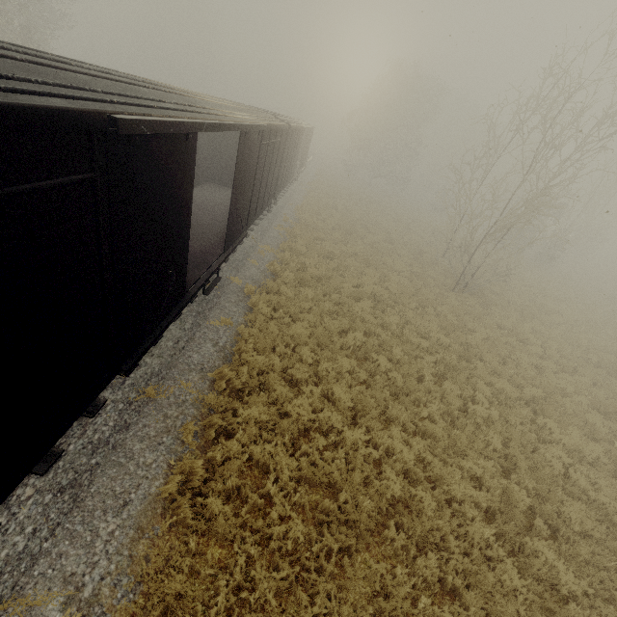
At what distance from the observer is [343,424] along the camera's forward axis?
7242 mm

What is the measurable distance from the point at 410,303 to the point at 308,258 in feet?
17.2

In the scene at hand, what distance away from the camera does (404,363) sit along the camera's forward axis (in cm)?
966

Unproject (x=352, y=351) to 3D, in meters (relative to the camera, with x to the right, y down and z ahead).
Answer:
(1.45, 1.42, 10.21)

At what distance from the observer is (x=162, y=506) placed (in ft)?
15.9

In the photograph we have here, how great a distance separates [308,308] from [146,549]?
8307 millimetres

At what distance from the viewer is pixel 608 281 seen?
106ft

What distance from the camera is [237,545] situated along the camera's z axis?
4.80 meters

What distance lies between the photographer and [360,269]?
624 inches

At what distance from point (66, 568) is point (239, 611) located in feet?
7.55

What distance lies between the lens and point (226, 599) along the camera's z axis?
14.2 ft

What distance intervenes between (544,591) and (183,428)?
701 cm

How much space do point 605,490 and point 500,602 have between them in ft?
15.5

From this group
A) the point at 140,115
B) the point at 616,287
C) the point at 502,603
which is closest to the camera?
the point at 140,115

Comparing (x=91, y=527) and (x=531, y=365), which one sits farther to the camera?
(x=531, y=365)

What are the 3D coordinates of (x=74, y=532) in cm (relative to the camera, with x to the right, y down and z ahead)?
(-316, 303, 417)

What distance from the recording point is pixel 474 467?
696 centimetres

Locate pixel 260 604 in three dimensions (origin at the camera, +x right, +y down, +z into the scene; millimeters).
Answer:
(-691, 4294, 4469)

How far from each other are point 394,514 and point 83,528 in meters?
5.25

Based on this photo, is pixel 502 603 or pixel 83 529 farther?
pixel 502 603

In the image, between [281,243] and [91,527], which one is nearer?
[91,527]

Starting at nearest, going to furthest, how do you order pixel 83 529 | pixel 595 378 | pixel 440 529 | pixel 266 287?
pixel 83 529 < pixel 440 529 < pixel 266 287 < pixel 595 378

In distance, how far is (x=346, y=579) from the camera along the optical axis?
5.00 meters
